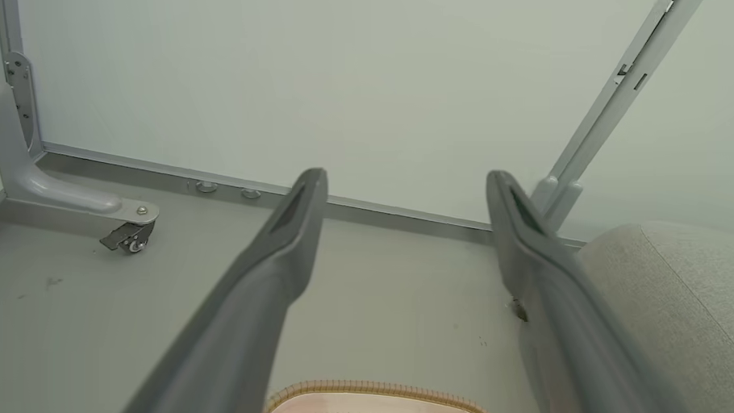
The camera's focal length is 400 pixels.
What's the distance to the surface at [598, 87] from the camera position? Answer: Approximately 26.8 inches.
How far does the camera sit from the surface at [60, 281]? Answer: Its depth is about 24.0 inches.
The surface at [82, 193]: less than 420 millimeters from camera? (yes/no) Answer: No
